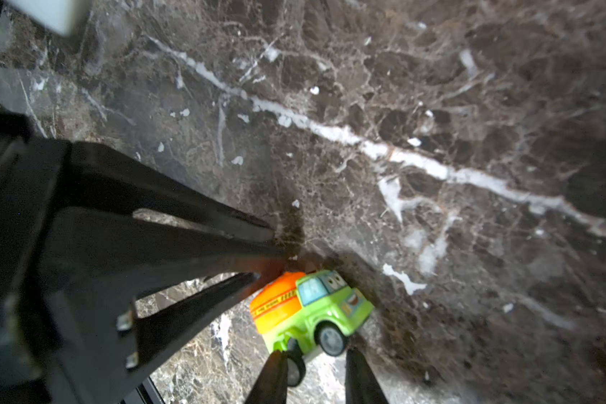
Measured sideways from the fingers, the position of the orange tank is 0.016 meters left.
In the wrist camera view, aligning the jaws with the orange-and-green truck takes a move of 0.003 meters left and 0.015 meters up.
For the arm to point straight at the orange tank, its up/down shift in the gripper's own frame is 0.012 meters up.
